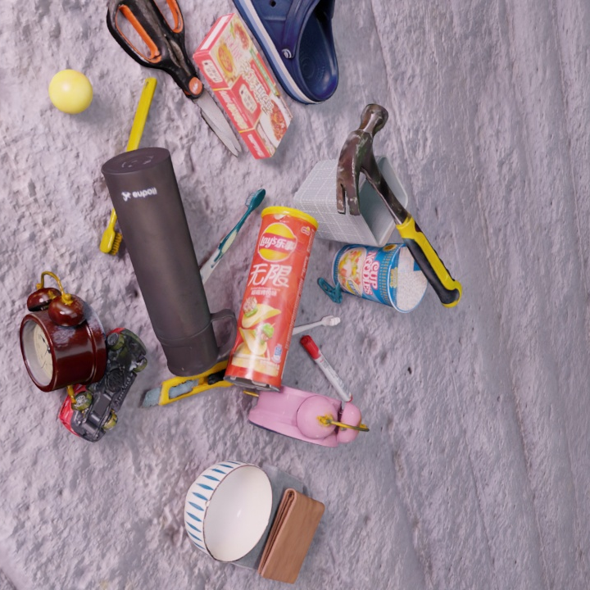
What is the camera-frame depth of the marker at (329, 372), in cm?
106.1
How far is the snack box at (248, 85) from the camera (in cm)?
86.9
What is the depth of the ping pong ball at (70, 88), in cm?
70.4
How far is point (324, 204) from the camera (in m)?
0.930
